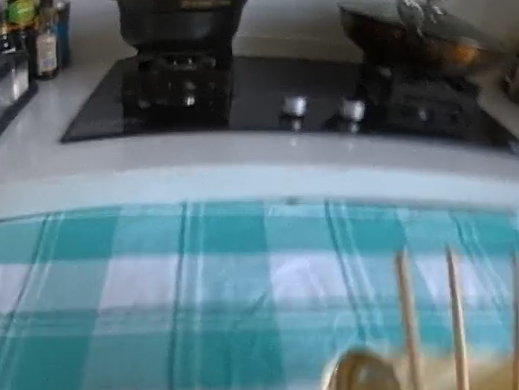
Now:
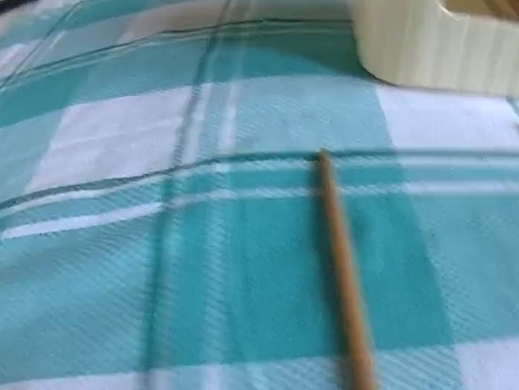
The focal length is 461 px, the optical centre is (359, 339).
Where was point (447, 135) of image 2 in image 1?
out of view
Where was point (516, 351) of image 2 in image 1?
out of view
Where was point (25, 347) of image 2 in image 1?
out of view
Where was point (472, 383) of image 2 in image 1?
out of view
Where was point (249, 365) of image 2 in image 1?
out of view
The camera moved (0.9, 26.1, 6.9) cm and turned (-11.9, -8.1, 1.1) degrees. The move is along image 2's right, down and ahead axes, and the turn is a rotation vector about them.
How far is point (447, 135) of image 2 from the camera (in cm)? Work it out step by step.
In image 1: out of view, so can't triangulate
Depth by eye ≈ 20.2 cm
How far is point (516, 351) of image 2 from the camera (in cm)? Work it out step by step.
In image 1: out of view, so can't triangulate
Depth by eye ≈ 14.5 cm
